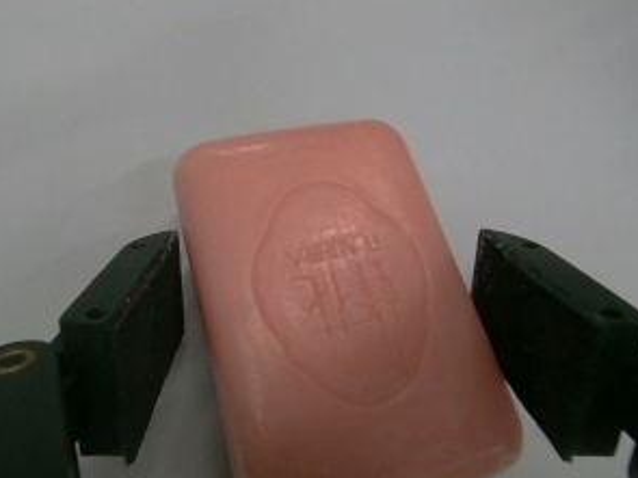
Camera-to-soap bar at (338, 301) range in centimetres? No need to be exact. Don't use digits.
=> Nine centimetres.
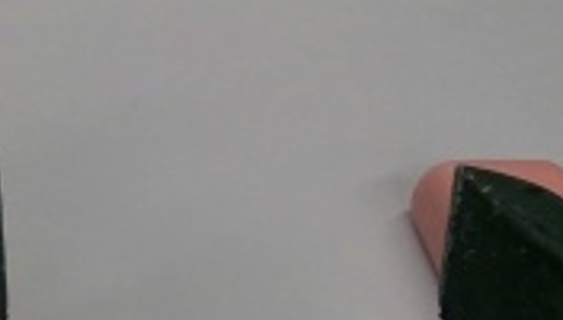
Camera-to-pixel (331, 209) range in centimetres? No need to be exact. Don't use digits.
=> Twenty-six centimetres.
